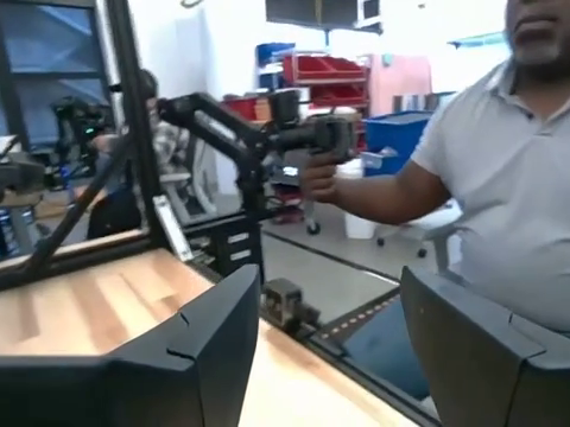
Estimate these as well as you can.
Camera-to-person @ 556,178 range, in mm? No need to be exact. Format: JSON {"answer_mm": 528}
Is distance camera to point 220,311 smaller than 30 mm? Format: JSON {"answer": false}
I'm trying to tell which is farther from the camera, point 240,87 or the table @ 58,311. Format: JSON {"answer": "point 240,87"}
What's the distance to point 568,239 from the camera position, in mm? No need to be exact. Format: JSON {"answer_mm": 535}
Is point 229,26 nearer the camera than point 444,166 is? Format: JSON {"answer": false}
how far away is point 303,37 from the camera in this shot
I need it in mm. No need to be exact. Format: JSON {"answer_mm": 3949}
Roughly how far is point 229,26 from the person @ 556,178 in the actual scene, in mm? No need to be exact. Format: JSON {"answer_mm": 3789}
